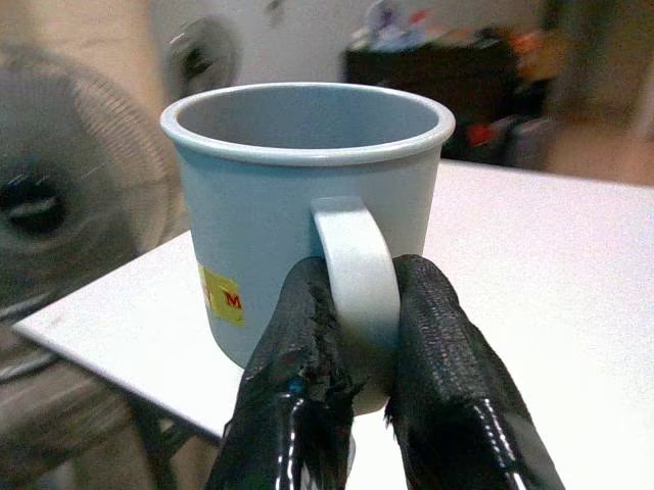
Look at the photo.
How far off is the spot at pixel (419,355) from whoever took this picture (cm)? 6.1 cm
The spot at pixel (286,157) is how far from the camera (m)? 0.090 m
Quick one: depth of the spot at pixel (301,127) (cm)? 16.1 cm
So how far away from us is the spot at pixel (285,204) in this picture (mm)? 96 mm
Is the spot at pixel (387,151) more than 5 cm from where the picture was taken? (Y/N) Y
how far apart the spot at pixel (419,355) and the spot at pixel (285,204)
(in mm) 49 mm
